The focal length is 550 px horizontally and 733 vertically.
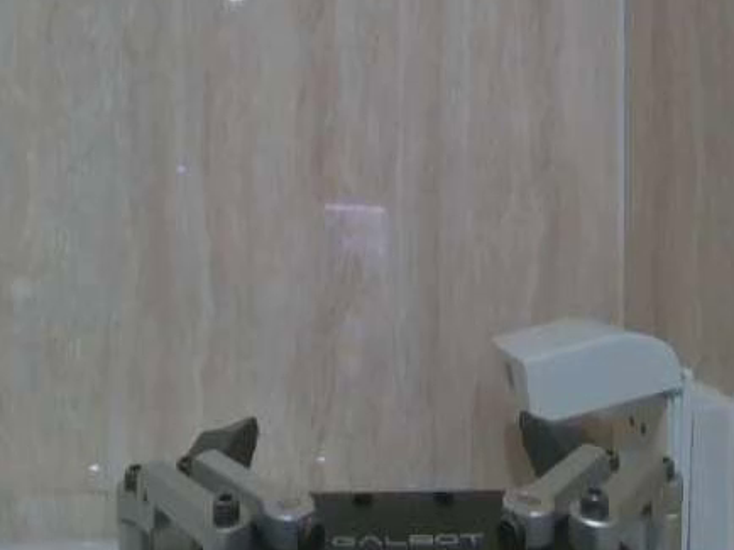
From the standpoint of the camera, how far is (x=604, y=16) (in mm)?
511

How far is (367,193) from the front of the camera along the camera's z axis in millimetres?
489

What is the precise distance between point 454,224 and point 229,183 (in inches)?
7.97

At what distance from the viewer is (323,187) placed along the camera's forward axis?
48.8cm

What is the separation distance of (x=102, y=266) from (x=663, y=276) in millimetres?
491

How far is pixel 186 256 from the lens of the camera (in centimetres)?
48.2

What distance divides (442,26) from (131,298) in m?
0.335

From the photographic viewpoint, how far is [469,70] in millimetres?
500

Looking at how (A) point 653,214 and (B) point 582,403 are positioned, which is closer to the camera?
(B) point 582,403

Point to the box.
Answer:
(619, 418)

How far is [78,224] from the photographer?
479 millimetres

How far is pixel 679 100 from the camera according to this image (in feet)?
1.501

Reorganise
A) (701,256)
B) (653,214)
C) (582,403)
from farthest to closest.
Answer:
(653,214) > (701,256) > (582,403)

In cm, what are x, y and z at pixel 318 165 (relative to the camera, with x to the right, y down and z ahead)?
(-4.4, -7.4, 49.0)

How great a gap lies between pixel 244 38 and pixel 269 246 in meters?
0.145

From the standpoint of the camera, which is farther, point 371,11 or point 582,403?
point 371,11

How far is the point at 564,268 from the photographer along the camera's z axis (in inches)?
19.31

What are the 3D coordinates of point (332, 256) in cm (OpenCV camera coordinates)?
(-3.1, -1.3, 48.5)
